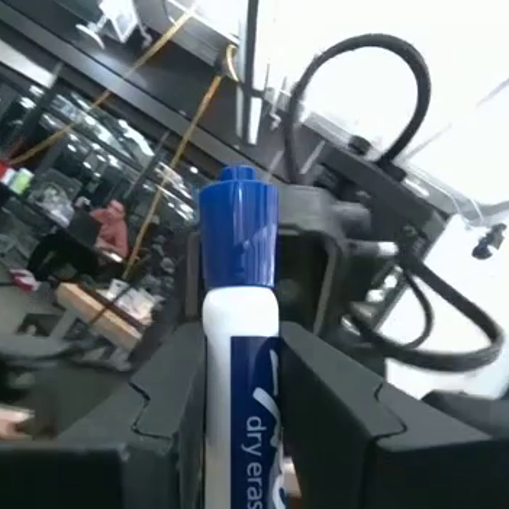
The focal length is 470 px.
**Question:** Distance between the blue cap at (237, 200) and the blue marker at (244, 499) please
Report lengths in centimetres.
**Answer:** roughly 5.9 cm

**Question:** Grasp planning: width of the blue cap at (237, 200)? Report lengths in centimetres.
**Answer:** roughly 1.6 cm

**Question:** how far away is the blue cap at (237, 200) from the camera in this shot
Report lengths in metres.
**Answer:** roughly 0.099 m

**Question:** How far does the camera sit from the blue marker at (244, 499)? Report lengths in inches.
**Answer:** roughly 3.5 in

